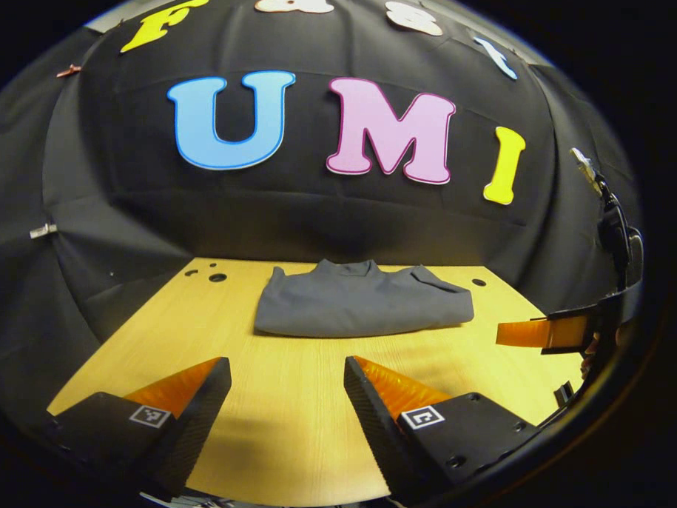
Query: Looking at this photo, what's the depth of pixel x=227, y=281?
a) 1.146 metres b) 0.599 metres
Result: b
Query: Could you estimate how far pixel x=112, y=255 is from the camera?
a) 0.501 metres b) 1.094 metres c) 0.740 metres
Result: a
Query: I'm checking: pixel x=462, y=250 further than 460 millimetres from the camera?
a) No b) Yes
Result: b
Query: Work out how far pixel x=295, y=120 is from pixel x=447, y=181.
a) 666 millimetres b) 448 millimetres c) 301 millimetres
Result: b
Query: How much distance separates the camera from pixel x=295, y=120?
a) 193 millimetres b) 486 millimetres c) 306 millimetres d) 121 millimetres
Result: b
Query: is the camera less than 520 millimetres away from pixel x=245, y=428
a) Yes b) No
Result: a
